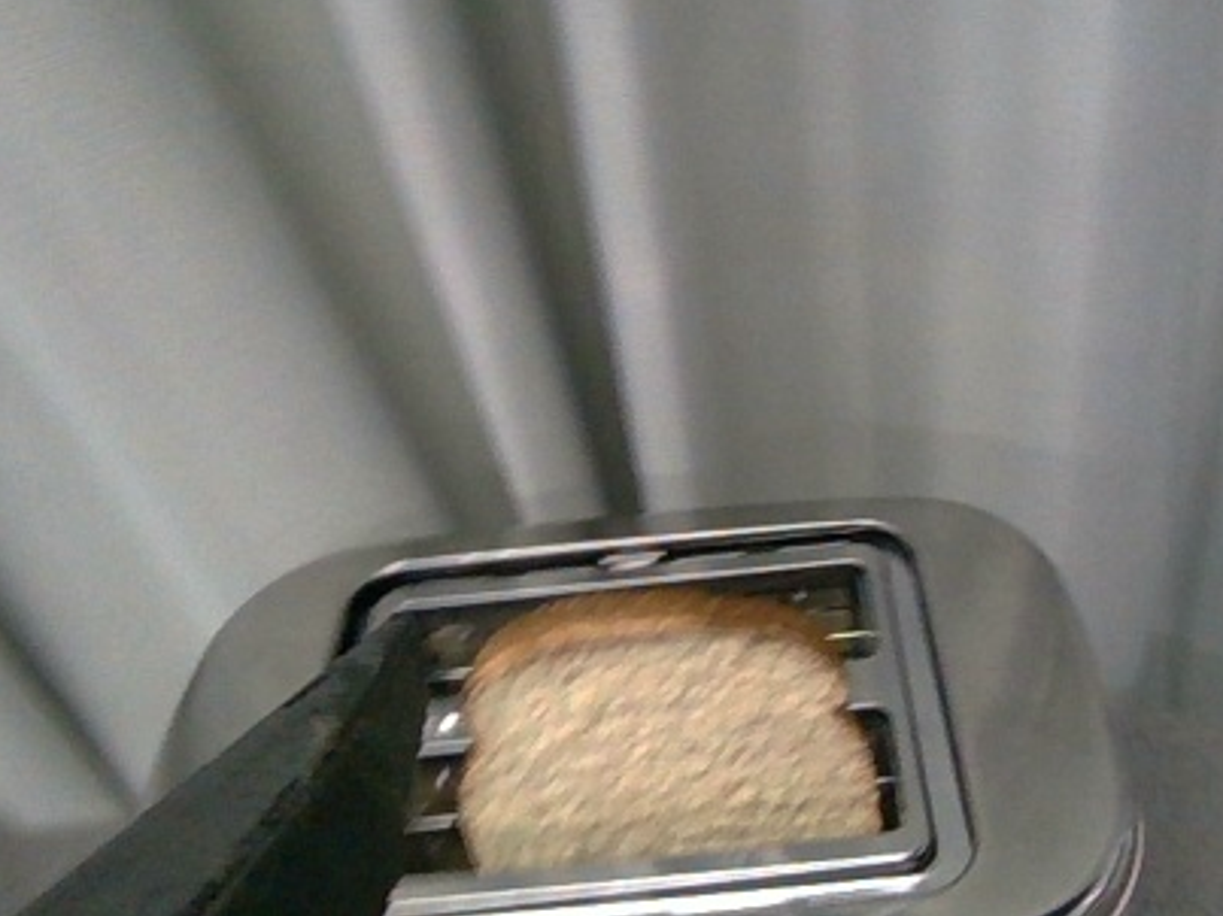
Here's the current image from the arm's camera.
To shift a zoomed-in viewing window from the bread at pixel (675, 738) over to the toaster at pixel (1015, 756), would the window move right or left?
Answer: right
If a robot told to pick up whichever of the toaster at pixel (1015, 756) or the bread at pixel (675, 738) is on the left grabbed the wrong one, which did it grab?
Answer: the toaster
